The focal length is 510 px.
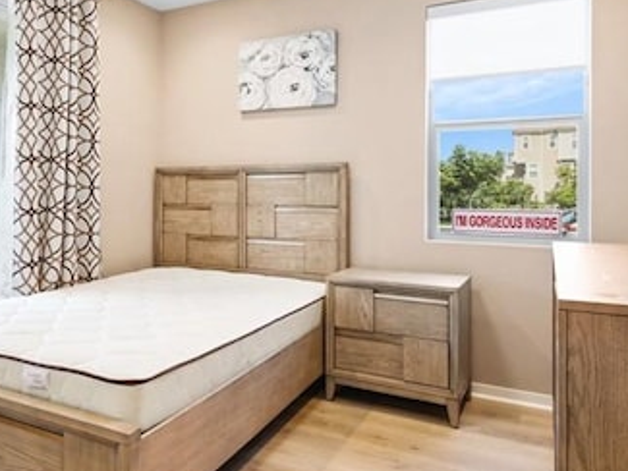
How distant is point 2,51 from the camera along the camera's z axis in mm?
2805

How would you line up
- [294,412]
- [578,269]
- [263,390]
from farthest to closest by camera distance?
[294,412], [263,390], [578,269]

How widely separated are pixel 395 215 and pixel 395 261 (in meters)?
0.29

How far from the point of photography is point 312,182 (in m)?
3.41

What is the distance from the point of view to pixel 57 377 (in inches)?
65.1

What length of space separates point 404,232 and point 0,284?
7.86 feet

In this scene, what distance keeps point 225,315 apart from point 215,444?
604 millimetres

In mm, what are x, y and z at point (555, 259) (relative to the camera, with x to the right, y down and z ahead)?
(898, 82, 2108)

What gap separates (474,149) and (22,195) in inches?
104

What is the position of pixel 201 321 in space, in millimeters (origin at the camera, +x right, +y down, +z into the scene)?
(-515, 378, 2276)

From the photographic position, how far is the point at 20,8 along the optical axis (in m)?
2.66

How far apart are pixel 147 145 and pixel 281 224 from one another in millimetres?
1286

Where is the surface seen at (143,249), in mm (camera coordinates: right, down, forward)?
(-1337, 106, 3854)

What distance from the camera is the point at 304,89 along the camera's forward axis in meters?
3.43

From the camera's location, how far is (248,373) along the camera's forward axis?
7.21 feet

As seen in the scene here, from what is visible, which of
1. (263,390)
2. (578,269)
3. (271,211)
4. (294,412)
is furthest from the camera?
(271,211)

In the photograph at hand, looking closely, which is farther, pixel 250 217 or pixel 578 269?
pixel 250 217

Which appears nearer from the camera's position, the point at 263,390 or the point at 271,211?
the point at 263,390

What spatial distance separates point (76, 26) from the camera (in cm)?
298

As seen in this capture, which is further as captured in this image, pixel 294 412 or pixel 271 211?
pixel 271 211

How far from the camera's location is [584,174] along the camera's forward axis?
2.94 metres

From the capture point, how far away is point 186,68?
383cm

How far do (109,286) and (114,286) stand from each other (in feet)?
0.12
